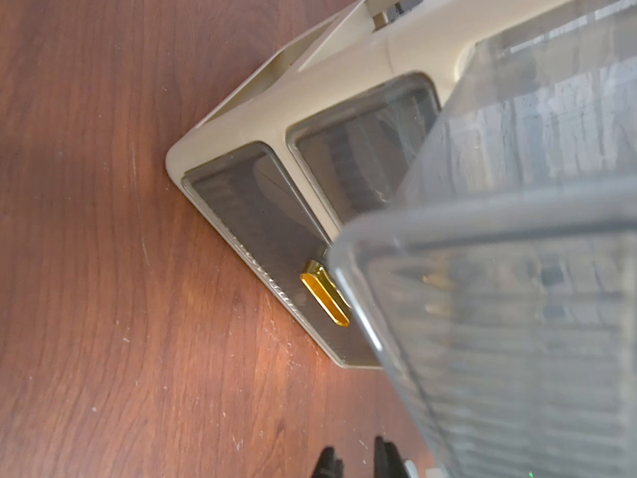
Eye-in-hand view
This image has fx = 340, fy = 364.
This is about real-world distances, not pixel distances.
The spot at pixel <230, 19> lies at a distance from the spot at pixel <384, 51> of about 18.6 centimeters.
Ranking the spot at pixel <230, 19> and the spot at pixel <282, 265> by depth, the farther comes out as the spot at pixel <230, 19>.
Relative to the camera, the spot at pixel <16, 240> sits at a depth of 15.1 centimeters.
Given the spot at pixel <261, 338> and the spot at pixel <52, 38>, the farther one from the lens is the spot at pixel <261, 338>.
